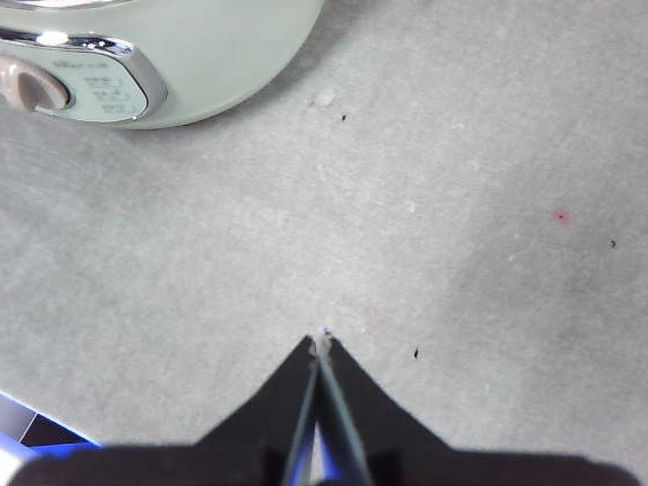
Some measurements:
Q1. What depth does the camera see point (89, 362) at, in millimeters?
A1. Approximately 320 mm

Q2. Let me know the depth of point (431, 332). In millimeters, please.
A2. Approximately 327 mm

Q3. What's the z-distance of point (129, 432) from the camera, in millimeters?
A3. Approximately 311 mm

